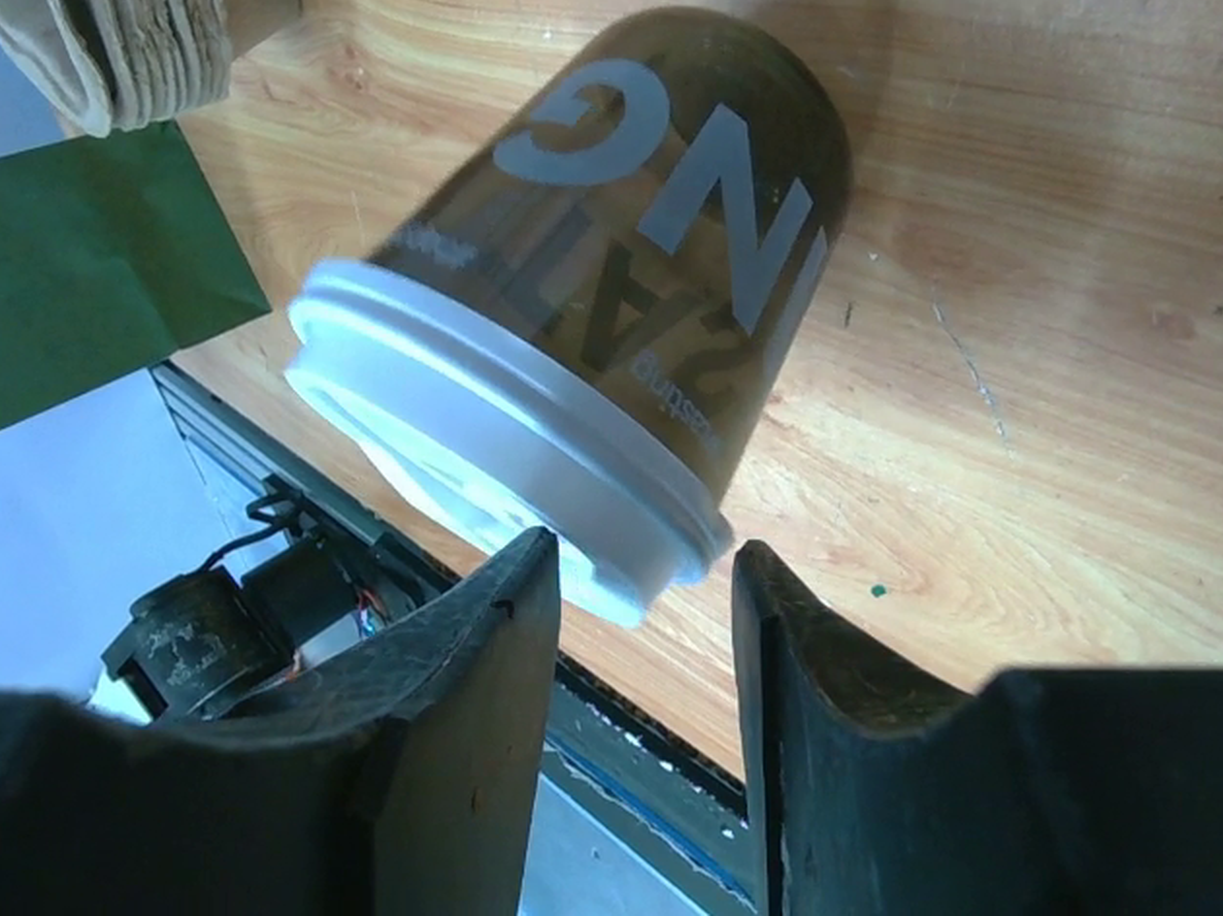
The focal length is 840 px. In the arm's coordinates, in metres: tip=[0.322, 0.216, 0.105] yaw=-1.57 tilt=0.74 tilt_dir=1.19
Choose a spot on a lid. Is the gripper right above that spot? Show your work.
Lid: at (499, 441)
Where the gripper would land: (891, 356)
Gap right in the picture ≈ -0.004 m
Gap up in the picture ≈ 0.033 m (measured parallel to the ground, though from here the point appears below the landing spot)
Picture right, in the arm's axes = (cos(yaw), sin(yaw)) = (cos(-1.57), sin(-1.57)) = (0.001, -1.000)
Picture up, in the arm's axes = (-sin(yaw), cos(yaw)) = (1.000, 0.001)
Move = gap right * picture right + gap up * picture up = -0.004 * (0.001, -1.000) + 0.033 * (1.000, 0.001) = (0.033, 0.004) m
Goal = tip + move = (0.322, 0.216) + (0.033, 0.004) = (0.355, 0.220) m
Length of the move = sqrt(0.033^2 + 0.004^2) = 0.033 m
Lined up (within 0.02 m)? 0.033 >= 0.02, so no
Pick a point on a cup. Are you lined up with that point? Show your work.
Cup: at (544, 348)
Where the gripper would land: (891, 356)
Gap right in the picture ≈ -0.008 m
Gap up in the picture ≈ 0.042 m
Picture right, in the arm's axes = (cos(yaw), sin(yaw)) = (cos(-1.57), sin(-1.57)) = (0.001, -1.000)
Picture up, in the arm's axes = (-sin(yaw), cos(yaw)) = (1.000, 0.001)
Move = gap right * picture right + gap up * picture up = -0.008 * (0.001, -1.000) + 0.042 * (1.000, 0.001) = (0.042, 0.008) m
Goal = tip + move = (0.322, 0.216) + (0.042, 0.008) = (0.364, 0.224) m
Length of the move = sqrt(0.042^2 + 0.008^2) = 0.043 m
Lined up (within 0.02 m)? 0.043 >= 0.02, so no
